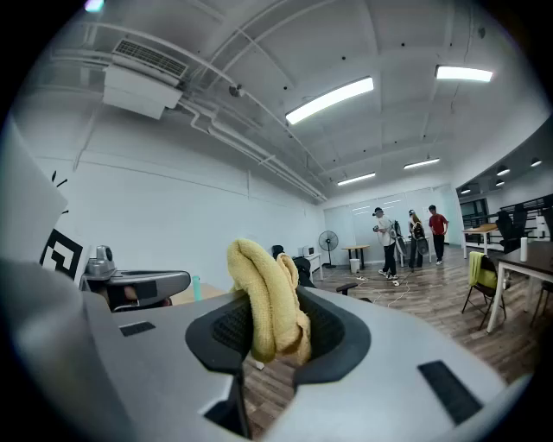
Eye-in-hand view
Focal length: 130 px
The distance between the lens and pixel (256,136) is 247 cm.
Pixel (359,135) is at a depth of 256 cm.
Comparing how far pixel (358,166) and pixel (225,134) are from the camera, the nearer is pixel (225,134).
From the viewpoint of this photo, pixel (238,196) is 230 cm away.
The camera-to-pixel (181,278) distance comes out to 14 cm.
